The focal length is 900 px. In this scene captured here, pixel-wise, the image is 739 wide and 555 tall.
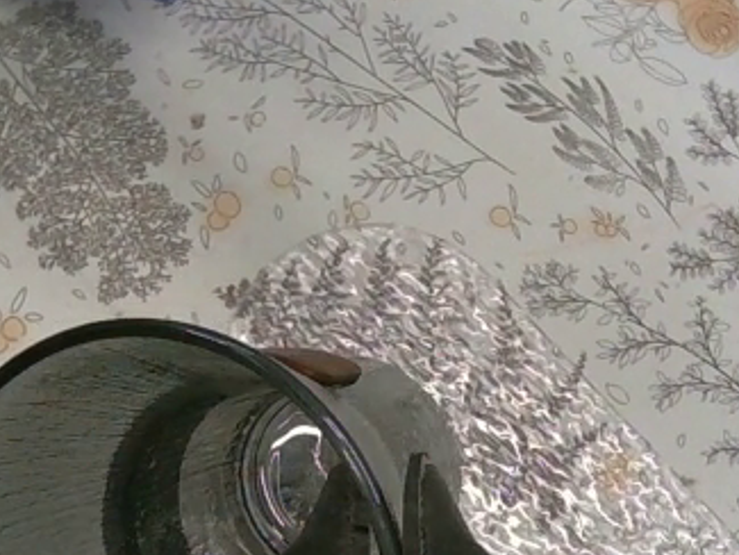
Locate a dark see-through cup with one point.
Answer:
(130,471)

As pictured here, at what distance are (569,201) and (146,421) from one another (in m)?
0.224

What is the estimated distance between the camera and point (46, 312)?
0.352 m

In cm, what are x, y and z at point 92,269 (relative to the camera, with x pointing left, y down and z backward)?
(10.9, -0.2, -35.6)

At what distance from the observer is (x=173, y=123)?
0.369 meters

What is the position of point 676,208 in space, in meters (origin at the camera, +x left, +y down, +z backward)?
(-0.123, -0.027, -0.358)

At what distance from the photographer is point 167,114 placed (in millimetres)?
370

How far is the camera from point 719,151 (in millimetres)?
363

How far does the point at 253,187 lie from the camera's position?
36.2 cm

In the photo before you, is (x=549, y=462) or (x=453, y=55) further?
(x=453, y=55)

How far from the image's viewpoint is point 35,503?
16.1 centimetres

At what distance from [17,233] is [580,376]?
228mm

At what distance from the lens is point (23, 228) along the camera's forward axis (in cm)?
36.0

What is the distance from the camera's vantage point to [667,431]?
337 millimetres

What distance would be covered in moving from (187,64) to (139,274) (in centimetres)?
8.8

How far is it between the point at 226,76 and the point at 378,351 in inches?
5.06

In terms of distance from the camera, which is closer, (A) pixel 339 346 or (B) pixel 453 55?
(A) pixel 339 346
